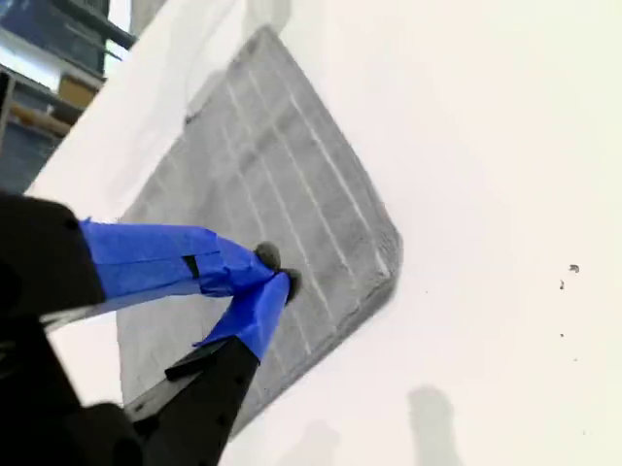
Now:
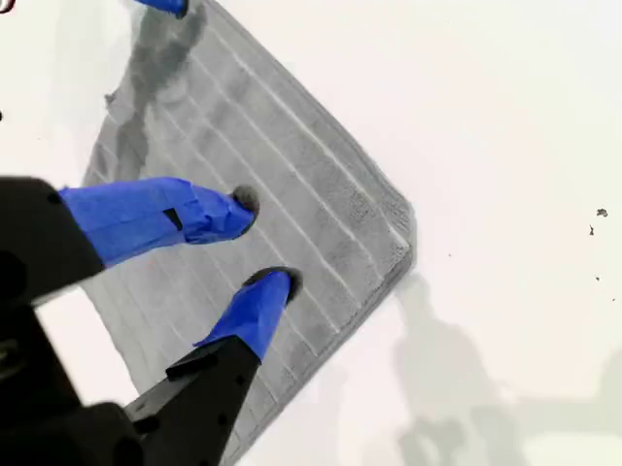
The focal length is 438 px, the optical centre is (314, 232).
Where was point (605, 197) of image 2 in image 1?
[580, 256]
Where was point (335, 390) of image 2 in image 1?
[292, 410]
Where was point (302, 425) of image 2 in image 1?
[252, 442]
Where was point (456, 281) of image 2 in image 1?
[426, 316]
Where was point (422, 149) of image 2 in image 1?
[421, 188]
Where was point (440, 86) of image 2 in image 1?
[448, 134]
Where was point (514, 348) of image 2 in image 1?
[468, 394]
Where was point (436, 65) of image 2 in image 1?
[449, 116]
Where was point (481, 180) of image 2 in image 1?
[468, 222]
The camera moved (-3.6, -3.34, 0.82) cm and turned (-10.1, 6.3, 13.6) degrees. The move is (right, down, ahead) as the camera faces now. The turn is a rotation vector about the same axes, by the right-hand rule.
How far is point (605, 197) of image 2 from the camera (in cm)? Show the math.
Match in image 1: (580, 256)
Lens distortion: small
Without the rotation = (580, 256) rotated by (10.1, -6.3, -13.6) degrees = (512, 125)
Shift in x = 512 − 605 = -93 px
Pixels from centre = 512 − 314 = 198 px
Depth = (focal length × move right − pixels from centre × move ahead) ÷ shift = (438 × (-3.6) − 198 × 0.82) ÷ (-93) = (-1576.8 − 162.36) ÷ (-93) = -1739.16 ÷ (-93) = 18.7 cm
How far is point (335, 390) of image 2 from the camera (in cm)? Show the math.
Match in image 1: (292, 410)
Lens distortion: small
Without the rotation = (292, 410) rotated by (10.1, -6.3, -13.6) degrees = (278, 332)
Shift in y = 332 − 390 = -58 px
Pixels from centre = 332 − 232 = 100 px
Depth = (focal length × move down − pixels from centre × move ahead) ÷ shift = (438 × (-3.34) − 100 × 0.82) ÷ (-58) = (-1462.92 − 82) ÷ (-58) = -1544.92 ÷ (-58) = 26.6 cm
